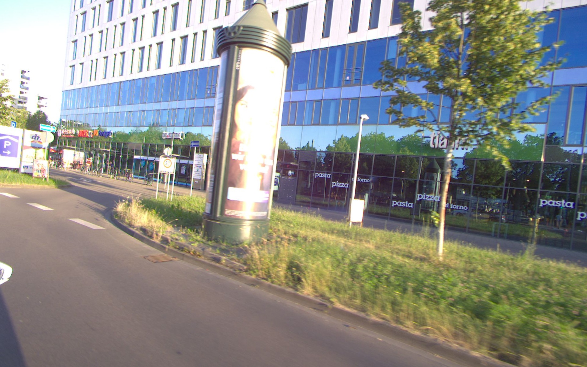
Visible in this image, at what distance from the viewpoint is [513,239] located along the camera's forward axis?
48.0 feet

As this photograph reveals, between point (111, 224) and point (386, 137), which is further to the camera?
point (386, 137)

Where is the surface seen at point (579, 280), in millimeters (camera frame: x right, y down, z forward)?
(5948, 1782, 6294)

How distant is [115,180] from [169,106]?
855 centimetres

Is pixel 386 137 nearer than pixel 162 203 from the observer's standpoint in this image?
No

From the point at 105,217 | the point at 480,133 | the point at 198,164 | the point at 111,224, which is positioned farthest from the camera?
the point at 198,164

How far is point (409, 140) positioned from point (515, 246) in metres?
7.40

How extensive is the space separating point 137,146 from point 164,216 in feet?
93.6

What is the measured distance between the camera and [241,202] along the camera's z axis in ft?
20.7

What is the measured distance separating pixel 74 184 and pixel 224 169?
18.9 m

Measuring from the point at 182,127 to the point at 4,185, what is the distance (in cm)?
1634

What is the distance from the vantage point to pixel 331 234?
28.3 feet

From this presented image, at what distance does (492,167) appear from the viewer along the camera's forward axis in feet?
77.6

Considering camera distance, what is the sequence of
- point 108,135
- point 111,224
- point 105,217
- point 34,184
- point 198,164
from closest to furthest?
1. point 111,224
2. point 105,217
3. point 34,184
4. point 198,164
5. point 108,135

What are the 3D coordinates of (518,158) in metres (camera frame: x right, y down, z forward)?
(10.82, -1.55, 14.62)

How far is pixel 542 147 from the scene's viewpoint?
46.4 ft

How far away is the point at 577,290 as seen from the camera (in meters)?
5.17

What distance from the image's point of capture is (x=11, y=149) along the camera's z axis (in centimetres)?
1722

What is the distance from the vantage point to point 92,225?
24.2 feet

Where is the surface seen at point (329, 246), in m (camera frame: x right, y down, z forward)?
(0.73, 1.11, 6.38)

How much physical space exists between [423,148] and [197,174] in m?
18.4

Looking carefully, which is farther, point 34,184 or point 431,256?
point 34,184

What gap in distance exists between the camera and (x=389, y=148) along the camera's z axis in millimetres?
18006
